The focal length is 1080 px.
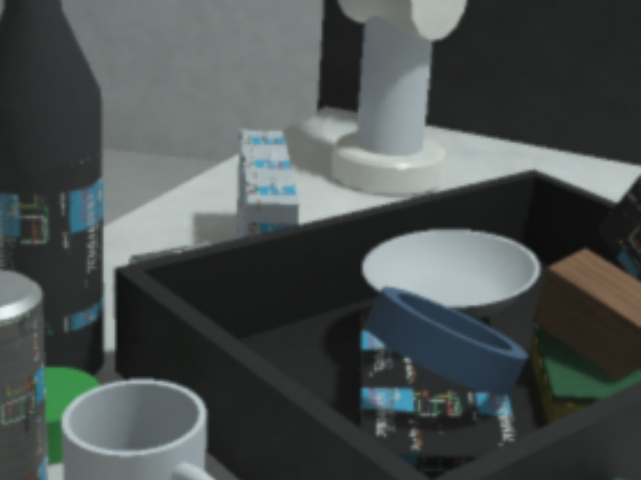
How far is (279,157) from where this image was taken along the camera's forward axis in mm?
893

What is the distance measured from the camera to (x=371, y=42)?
1048mm

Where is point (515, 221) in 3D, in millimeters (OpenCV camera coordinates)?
(169, -16, 931)

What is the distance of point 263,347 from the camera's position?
77.4 cm

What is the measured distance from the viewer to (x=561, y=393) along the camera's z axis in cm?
68.0

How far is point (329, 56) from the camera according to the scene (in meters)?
1.33

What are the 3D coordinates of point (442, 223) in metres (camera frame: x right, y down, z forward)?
(0.098, -0.013, 0.874)

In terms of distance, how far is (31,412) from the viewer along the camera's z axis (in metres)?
0.56

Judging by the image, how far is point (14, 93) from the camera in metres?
0.64

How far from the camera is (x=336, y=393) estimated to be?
721 millimetres

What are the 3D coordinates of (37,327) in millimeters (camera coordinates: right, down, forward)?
(-135, 42, 548)

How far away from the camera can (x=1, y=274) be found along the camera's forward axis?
0.56 m
